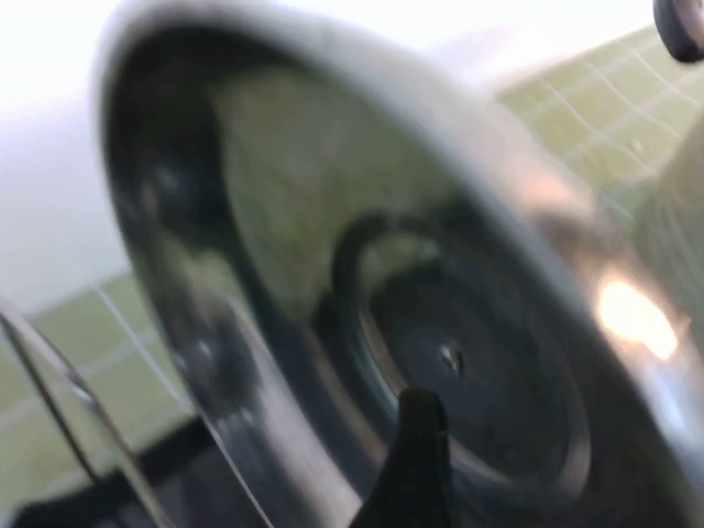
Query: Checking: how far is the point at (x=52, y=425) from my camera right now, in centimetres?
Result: 32.9 cm.
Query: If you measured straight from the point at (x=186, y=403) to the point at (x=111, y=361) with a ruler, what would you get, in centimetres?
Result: 4.9 cm.
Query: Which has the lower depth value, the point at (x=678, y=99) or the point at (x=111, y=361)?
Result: The point at (x=111, y=361).
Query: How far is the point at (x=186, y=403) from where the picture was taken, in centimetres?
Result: 34.0 cm.
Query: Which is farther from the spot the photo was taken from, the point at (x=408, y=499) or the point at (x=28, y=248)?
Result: The point at (x=28, y=248).
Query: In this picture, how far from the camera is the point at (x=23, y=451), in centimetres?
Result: 32.0 cm.
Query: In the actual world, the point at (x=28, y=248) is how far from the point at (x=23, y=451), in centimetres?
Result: 9.9 cm.
